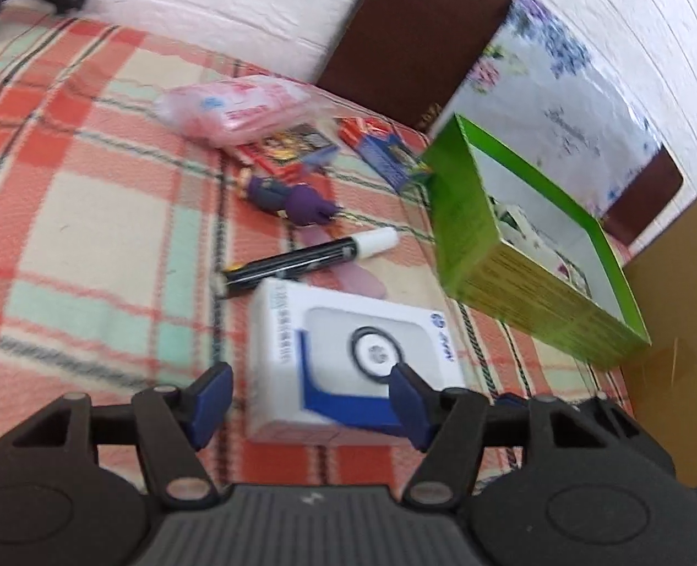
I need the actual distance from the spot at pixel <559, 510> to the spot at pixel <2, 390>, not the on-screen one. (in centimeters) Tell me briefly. Approximately 19.1 centimeters.
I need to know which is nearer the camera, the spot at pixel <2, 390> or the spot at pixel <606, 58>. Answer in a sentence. It looks like the spot at pixel <2, 390> is nearer.
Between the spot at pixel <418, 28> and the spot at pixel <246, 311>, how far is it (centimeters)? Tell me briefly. Just about 40.3 centimeters.
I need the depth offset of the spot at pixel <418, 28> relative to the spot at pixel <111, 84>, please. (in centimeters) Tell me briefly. About 15.4 centimeters further away.
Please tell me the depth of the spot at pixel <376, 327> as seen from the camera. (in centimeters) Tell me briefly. Depth: 21.4 centimeters.
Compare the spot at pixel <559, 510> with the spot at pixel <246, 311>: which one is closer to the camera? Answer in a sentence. The spot at pixel <559, 510> sits closer.
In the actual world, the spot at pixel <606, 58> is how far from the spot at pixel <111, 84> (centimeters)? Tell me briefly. Roughly 67.5 centimeters.
